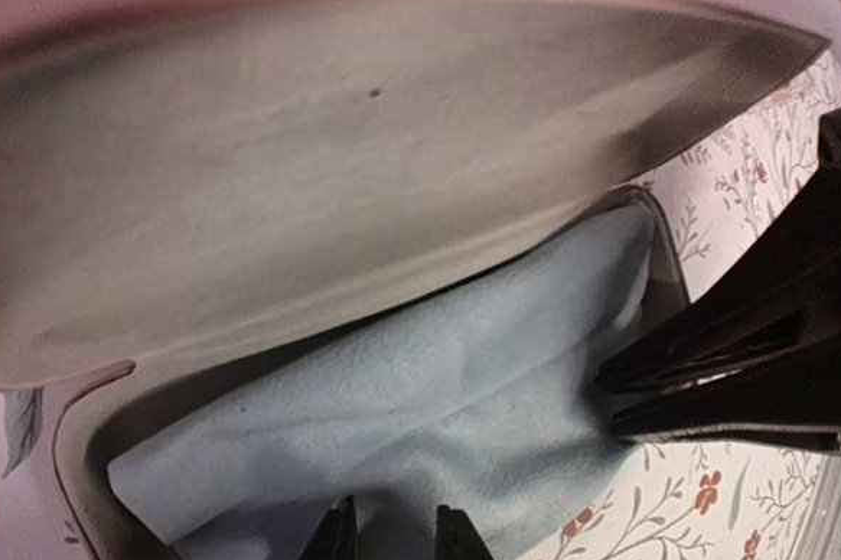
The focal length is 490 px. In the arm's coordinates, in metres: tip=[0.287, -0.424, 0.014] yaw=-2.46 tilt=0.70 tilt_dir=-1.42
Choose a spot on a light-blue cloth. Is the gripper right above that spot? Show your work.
Light-blue cloth: at (462, 403)
Where the gripper would land: (386, 520)
Error right in the image ≈ 0.019 m
Error up in the image ≈ 0.026 m
Image right, in the arm's axes = (cos(yaw), sin(yaw)) = (cos(-2.46), sin(-2.46)) = (-0.777, -0.630)
Image up, in the arm's axes = (-sin(yaw), cos(yaw)) = (0.630, -0.777)
Move = error right × image right + error up × image up = 0.019 × (-0.777, -0.630) + 0.026 × (0.630, -0.777) = (0.002, -0.032) m
Goal = tip + move = (0.287, -0.424) + (0.002, -0.032) = (0.289, -0.456) m
Distance to move = √(0.002² + (-0.032)²) = 0.032 m
Lined up (within 0.02 m)? 0.032 ≥ 0.02, so no
